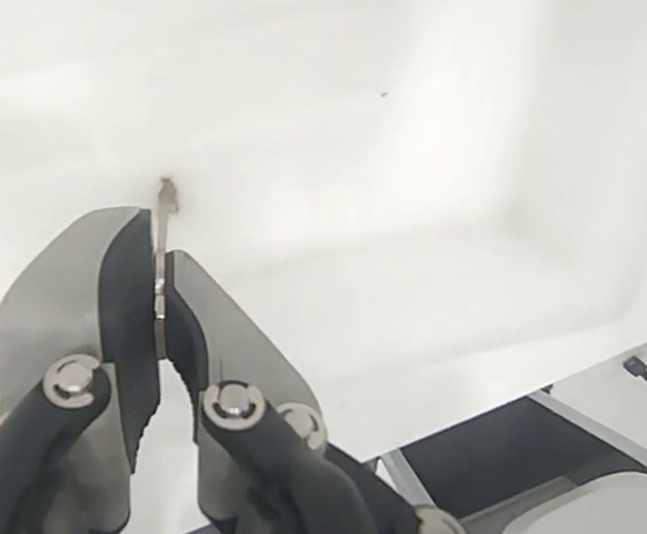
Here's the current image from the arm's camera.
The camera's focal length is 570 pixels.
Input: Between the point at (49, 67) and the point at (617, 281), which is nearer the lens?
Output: The point at (49, 67).
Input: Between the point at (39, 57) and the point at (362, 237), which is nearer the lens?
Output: The point at (39, 57).
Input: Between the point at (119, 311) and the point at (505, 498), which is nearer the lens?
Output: The point at (119, 311).
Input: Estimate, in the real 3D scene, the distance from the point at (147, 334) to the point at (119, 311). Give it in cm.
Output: Roughly 1.2 centimetres.
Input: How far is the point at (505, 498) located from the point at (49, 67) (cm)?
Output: Roughly 64.3 centimetres.
